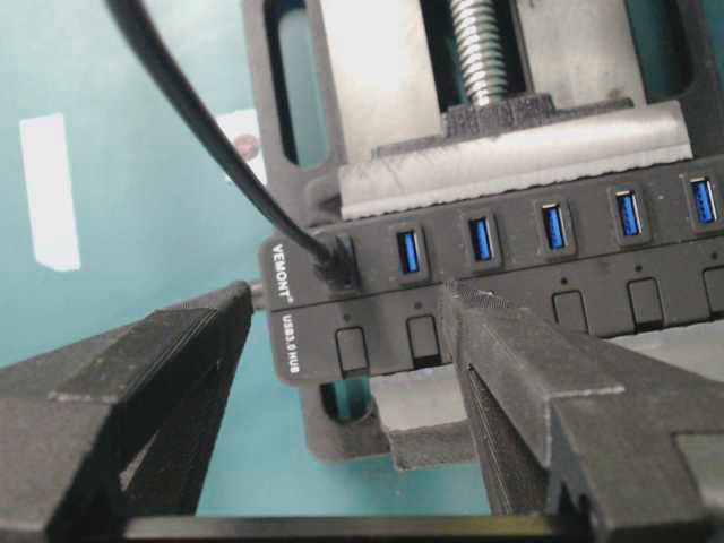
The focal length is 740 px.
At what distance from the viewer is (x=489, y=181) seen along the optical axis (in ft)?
0.697

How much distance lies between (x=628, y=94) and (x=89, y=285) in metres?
0.204

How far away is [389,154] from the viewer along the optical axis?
8.68 inches

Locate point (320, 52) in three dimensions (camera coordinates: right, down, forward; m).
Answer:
(-0.014, -0.083, 0.268)

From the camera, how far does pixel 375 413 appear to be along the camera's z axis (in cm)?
25.4

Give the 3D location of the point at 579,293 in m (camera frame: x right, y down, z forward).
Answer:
(0.062, 0.003, 0.206)

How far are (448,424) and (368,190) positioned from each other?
7.1 centimetres

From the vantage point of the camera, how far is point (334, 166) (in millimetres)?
264

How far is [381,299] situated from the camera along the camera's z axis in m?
0.211

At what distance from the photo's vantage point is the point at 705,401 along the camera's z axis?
0.288 ft

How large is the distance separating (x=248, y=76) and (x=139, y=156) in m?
0.052

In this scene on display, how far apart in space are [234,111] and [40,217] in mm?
87

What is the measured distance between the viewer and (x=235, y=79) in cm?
28.4

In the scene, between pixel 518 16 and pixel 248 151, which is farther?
pixel 248 151

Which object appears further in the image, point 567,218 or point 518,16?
point 518,16

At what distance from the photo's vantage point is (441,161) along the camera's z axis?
0.214m

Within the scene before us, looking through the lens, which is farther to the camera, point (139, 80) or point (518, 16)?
point (139, 80)

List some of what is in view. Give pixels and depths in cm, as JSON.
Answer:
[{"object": "USB", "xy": [330, 264], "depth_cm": 19.1}, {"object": "fixed hub", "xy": [518, 285], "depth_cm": 20.7}]
